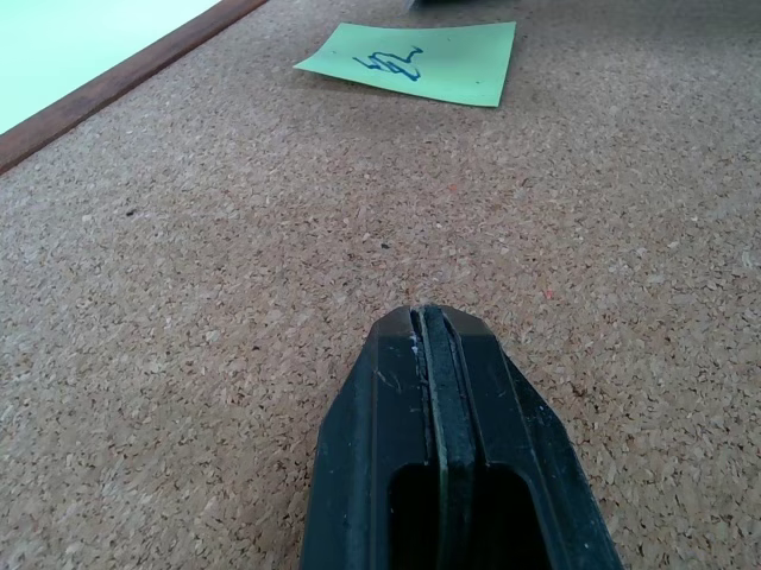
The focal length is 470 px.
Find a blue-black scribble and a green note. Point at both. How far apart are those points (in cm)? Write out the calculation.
Blue-black scribble: pixel (382, 62), depth ≈ 18.3 cm
Green note: pixel (445, 64), depth ≈ 18.0 cm
Difference in the image plane ≈ 2.5 cm
Depth difference = 18.3 - 18.0 = 0.3 cm
Straight-line distance = √(difference in the image plane² + depth difference²) = √(2.5² + 0.3²) = 2.5 cm
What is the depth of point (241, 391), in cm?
10.2
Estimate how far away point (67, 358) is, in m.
0.110
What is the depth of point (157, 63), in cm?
19.4
